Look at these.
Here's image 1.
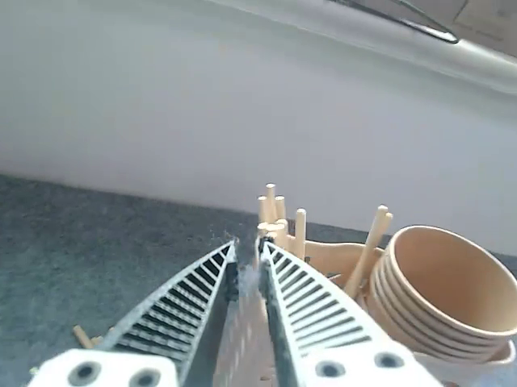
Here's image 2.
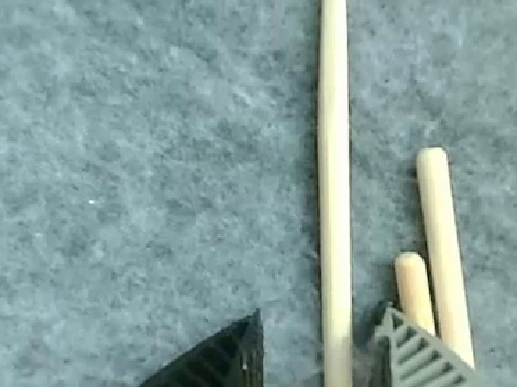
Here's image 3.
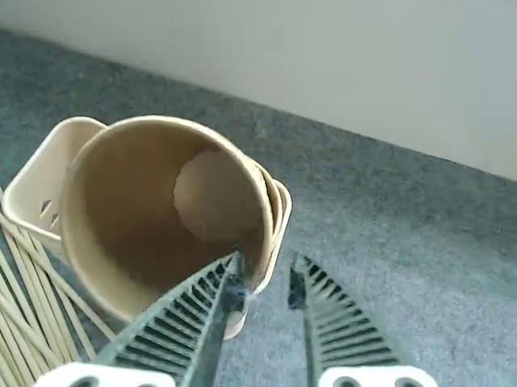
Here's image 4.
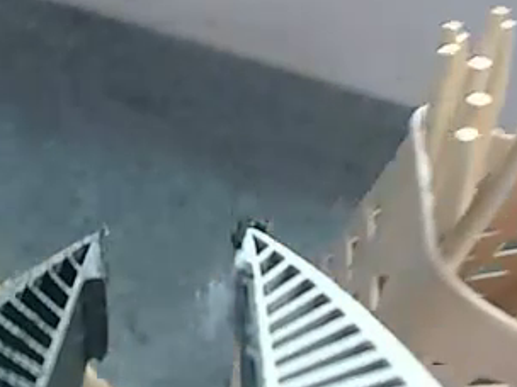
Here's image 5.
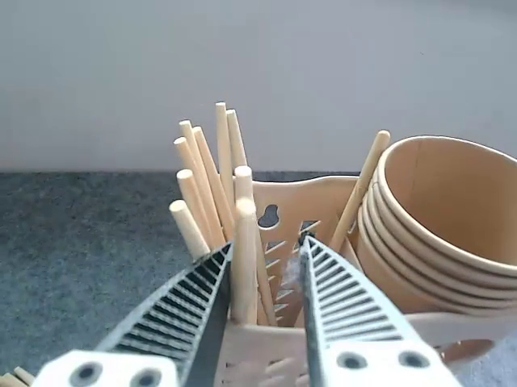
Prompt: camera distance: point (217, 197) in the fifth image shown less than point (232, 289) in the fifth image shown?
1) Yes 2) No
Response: 2

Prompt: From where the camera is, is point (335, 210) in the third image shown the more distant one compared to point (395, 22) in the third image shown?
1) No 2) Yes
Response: 2

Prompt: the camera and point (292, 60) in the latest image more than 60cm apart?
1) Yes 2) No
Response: 2

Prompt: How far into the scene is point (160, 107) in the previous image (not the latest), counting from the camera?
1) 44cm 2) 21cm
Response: 1

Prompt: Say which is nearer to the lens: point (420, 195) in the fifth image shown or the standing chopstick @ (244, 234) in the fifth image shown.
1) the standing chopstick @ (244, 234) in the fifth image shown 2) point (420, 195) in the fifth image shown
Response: 1

